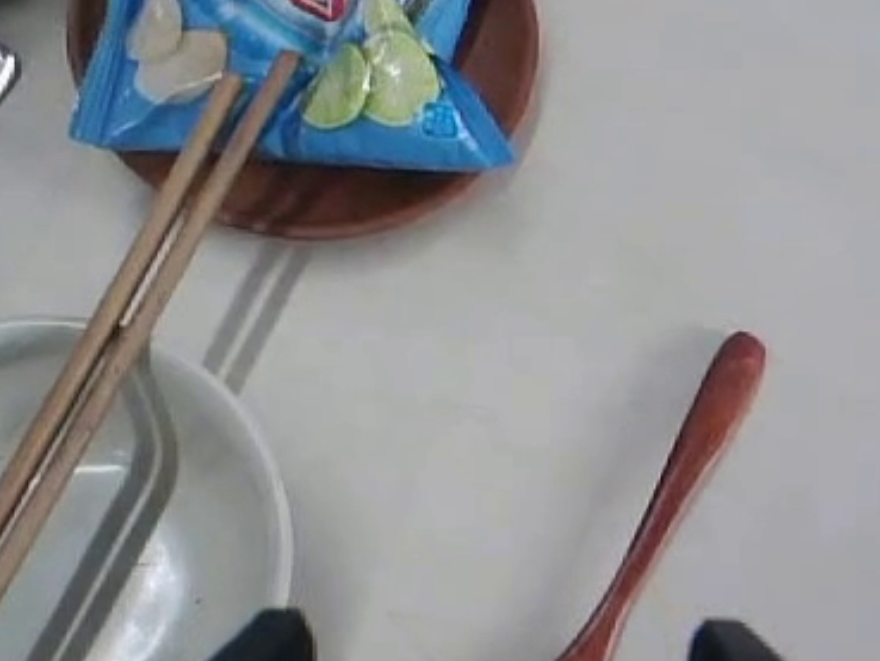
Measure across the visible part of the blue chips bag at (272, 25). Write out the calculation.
Real size ≈ 10.7 cm
Edges: (103, 25), (461, 25)
Size in the image = 461 - 103 = 358 px
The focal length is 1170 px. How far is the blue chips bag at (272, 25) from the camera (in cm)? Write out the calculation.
Distance = focal length * real size / size in the image = 1170 * 10.7 / 358 = 35.0 cm
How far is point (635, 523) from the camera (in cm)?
35.7
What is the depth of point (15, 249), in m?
0.37
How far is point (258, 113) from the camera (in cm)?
32.3
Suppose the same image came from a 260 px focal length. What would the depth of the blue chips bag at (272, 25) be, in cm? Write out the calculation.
Distance = focal length * real size / size in the image = 260 * 10.7 / 358 = 7.8 cm
